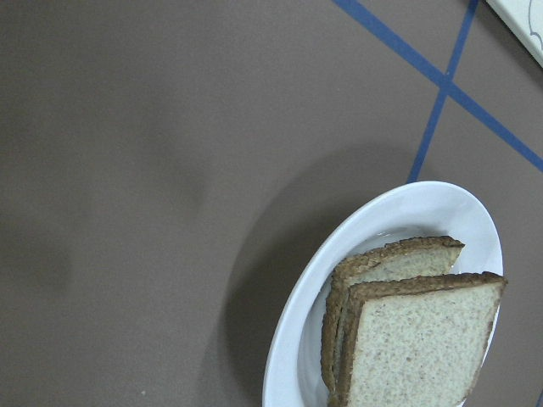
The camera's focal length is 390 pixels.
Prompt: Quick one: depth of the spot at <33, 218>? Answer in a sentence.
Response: In this image, the depth of the spot at <33, 218> is roughly 164 mm.

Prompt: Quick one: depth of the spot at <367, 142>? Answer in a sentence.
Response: In this image, the depth of the spot at <367, 142> is roughly 251 mm.

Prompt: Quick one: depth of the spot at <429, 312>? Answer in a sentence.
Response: In this image, the depth of the spot at <429, 312> is roughly 234 mm.

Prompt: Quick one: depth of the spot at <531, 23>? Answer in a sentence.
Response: In this image, the depth of the spot at <531, 23> is roughly 310 mm.

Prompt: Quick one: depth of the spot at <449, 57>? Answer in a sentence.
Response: In this image, the depth of the spot at <449, 57> is roughly 275 mm.

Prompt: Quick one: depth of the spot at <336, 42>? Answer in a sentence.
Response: In this image, the depth of the spot at <336, 42> is roughly 224 mm.

